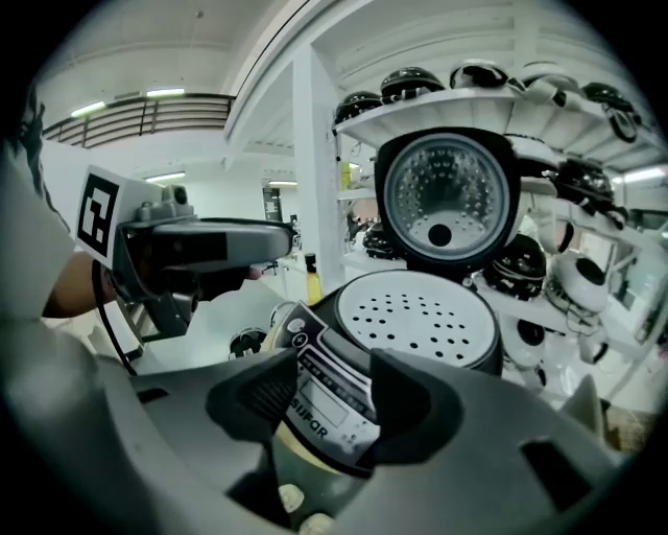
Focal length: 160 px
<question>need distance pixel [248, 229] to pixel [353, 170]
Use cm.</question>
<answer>~96.2 centimetres</answer>
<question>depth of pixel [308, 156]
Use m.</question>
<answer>0.844 metres.</answer>
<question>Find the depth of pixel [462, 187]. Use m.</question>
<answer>The camera is 0.215 metres from pixel [462, 187].</answer>
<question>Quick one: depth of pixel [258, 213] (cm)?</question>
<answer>Close to 396.3 centimetres.</answer>
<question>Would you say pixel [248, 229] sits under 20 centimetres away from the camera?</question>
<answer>yes</answer>
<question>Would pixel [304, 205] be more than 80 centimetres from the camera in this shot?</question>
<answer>yes</answer>
